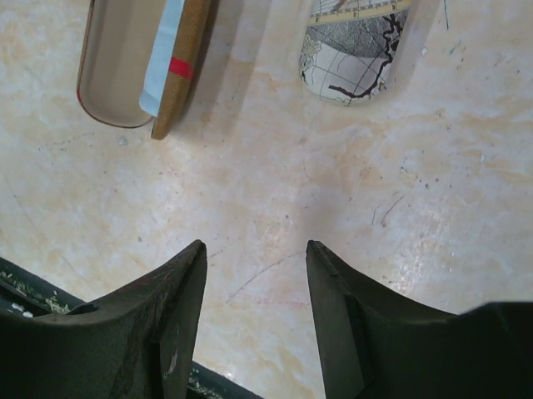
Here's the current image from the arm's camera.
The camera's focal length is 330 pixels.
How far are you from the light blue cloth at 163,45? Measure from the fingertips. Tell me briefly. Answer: That's about 19.8 centimetres.
